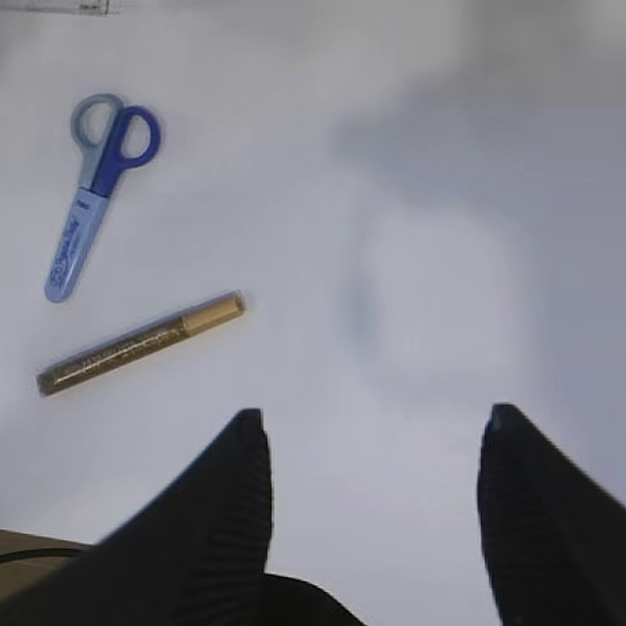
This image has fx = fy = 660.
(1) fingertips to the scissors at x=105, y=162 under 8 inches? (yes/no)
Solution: No.
